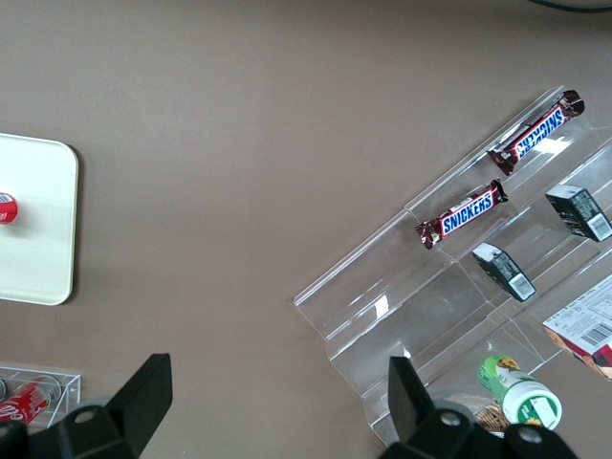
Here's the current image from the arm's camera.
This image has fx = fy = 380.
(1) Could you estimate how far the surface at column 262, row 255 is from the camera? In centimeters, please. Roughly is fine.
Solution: 61
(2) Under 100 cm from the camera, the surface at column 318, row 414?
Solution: yes
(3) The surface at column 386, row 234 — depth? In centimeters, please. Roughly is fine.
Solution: 59
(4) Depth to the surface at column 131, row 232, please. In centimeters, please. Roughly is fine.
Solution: 61
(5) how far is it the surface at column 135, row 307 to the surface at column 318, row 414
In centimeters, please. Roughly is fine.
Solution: 35
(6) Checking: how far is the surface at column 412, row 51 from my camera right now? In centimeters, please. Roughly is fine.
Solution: 57
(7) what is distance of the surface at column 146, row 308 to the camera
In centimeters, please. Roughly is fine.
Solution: 62
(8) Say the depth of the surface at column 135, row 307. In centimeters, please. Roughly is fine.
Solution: 62
